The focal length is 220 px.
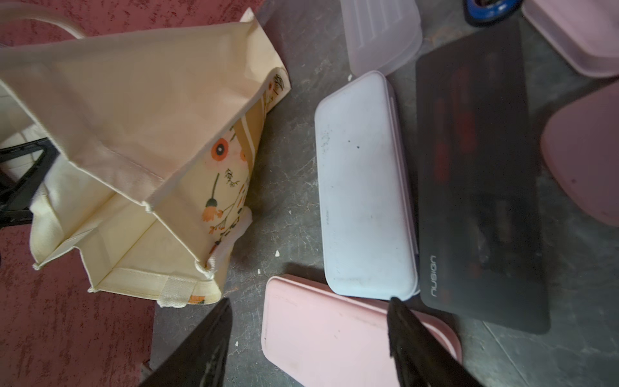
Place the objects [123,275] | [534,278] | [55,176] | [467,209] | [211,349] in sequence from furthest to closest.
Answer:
[123,275], [55,176], [467,209], [534,278], [211,349]

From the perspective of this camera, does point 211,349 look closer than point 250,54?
Yes

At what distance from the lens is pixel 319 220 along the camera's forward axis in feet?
0.884

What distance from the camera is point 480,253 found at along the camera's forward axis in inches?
5.68

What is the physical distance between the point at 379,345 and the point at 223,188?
0.677 feet

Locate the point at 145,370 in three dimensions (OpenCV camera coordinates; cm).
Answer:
(-42.8, 45.3, 57.9)

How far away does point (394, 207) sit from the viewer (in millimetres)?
182

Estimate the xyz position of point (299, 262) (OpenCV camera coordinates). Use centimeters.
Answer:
(-0.7, 8.8, 28.1)

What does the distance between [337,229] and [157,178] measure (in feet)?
0.547

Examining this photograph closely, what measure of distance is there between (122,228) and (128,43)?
237 mm

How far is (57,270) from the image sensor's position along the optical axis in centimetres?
52.3

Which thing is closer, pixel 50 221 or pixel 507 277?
pixel 507 277

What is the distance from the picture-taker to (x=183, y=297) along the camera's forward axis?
305mm

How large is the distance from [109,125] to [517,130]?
0.305m

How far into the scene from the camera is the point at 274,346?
0.251 metres

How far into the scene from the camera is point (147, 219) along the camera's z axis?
352 mm

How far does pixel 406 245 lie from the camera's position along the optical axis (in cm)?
17.2

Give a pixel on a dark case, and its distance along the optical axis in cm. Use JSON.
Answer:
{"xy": [479, 187], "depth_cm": 15.1}
